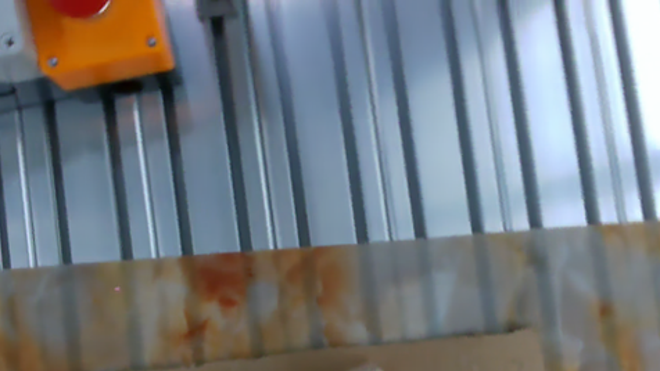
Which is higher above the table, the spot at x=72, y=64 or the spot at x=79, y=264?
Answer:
the spot at x=72, y=64
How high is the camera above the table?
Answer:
around 42.8 cm
